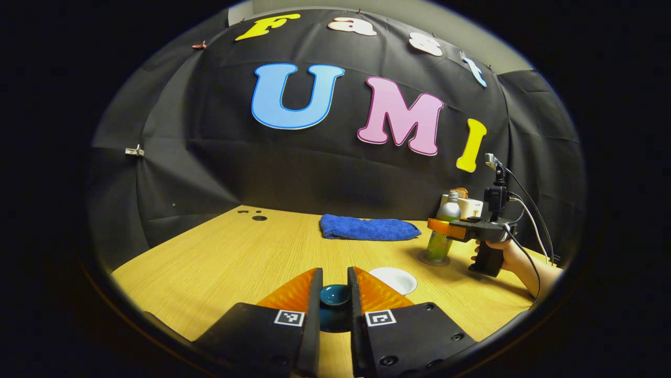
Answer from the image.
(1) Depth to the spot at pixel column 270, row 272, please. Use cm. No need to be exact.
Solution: 25 cm
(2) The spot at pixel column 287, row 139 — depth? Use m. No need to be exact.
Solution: 0.54 m
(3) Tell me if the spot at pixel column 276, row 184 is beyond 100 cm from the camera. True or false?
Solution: false
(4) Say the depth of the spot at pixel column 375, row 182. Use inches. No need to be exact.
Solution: 24 in
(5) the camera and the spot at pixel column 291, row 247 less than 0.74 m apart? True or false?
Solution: true
